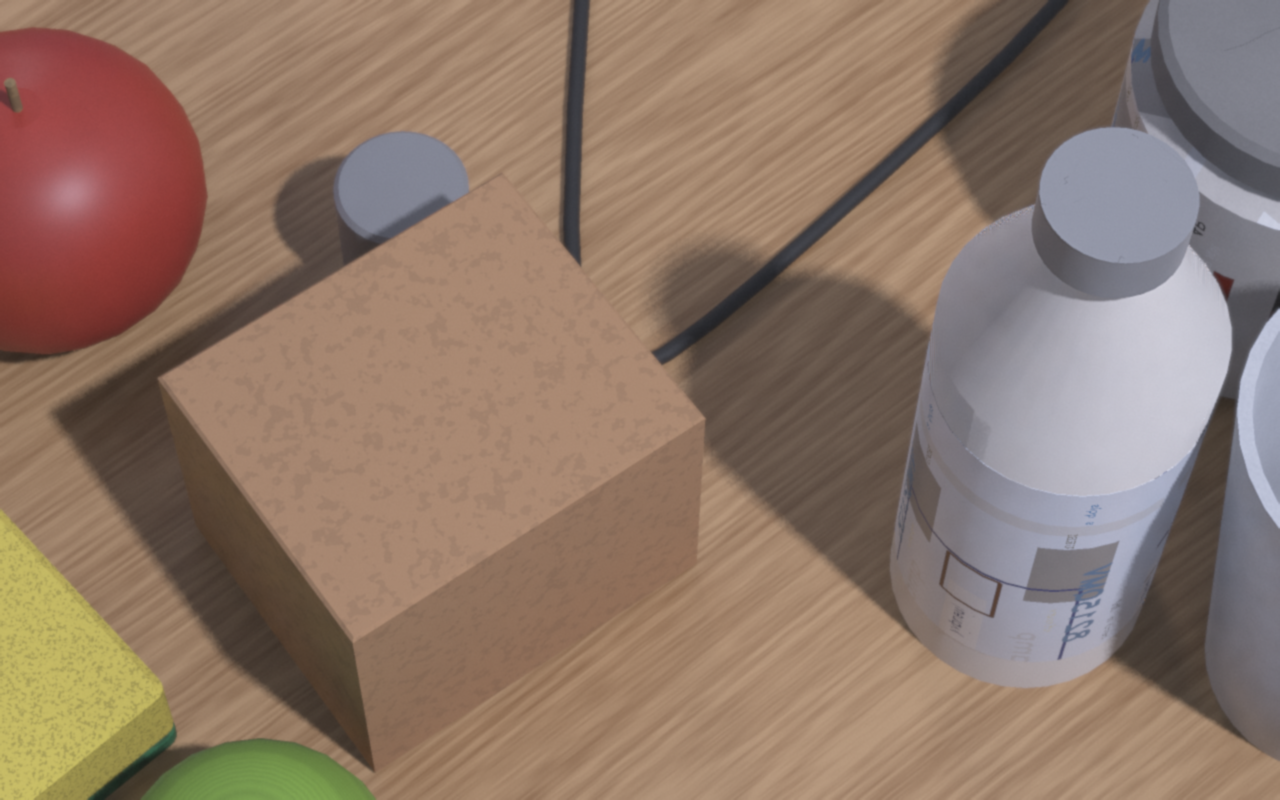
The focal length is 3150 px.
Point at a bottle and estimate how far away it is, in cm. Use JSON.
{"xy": [1060, 416], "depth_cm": 61.7}
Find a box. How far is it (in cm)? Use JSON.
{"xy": [439, 467], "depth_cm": 66.5}
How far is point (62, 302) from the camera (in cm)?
71.6
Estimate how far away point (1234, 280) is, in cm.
70.9
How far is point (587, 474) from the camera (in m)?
0.67
